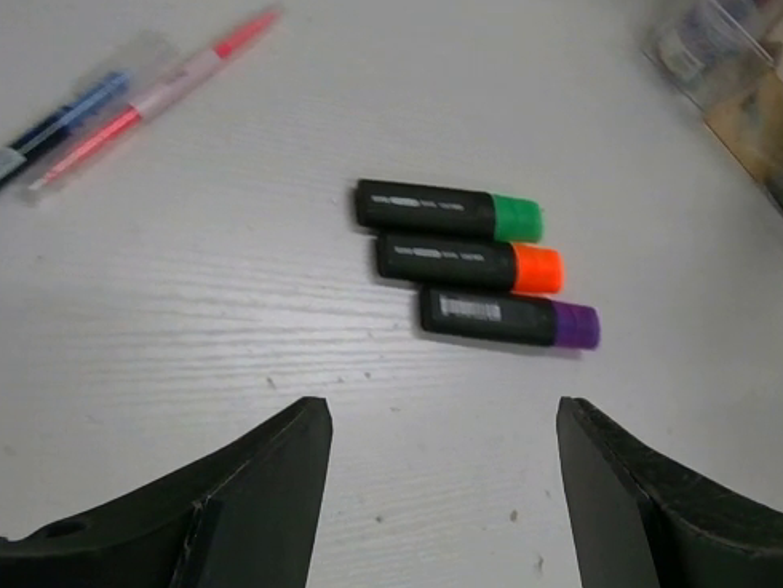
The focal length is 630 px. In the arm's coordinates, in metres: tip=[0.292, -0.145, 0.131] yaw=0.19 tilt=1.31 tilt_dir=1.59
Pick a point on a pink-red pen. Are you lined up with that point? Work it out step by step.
Pink-red pen: at (160, 93)
Where the gripper would land if it went straight down: (288, 479)
Offset right in the image: about -0.072 m
Offset up in the image: about 0.150 m
Image right, in the arm's axes = (cos(yaw), sin(yaw)) = (cos(0.19), sin(0.19)) = (0.982, 0.189)
Image up, in the arm's axes = (-sin(yaw), cos(yaw)) = (-0.189, 0.982)
Move = offset right * image right + offset up * image up = -0.072 * (0.982, 0.189) + 0.150 * (-0.189, 0.982) = (-0.099, 0.134) m
Target = tip + move = (0.292, -0.145) + (-0.099, 0.134) = (0.193, -0.011) m
Distance to move = sqrt((-0.099)^2 + 0.134^2) = 0.167 m
Lined up (within 0.02 m)? 0.167 >= 0.02, so no
